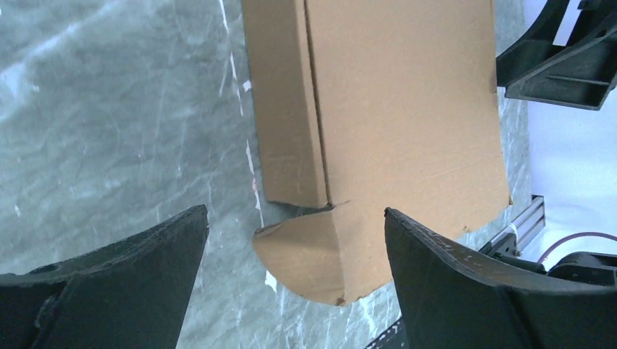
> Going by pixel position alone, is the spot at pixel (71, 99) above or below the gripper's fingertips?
above
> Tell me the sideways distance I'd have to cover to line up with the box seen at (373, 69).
right 0.048 m
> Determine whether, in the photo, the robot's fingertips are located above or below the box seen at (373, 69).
below
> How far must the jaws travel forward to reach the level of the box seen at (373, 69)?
0.101 m
